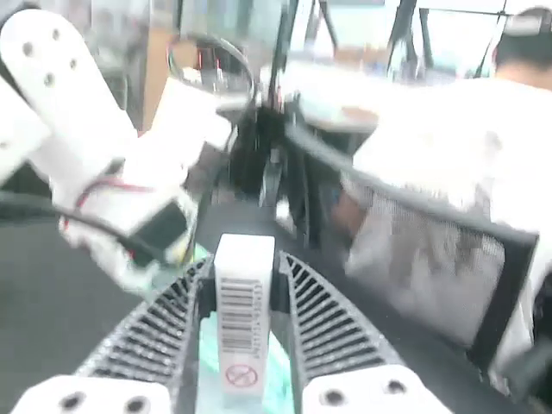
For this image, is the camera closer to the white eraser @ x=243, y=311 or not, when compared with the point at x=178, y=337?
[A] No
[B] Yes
A
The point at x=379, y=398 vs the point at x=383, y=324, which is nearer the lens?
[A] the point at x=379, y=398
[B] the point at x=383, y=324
A
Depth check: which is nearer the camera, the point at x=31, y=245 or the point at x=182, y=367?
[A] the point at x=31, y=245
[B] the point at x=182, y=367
B
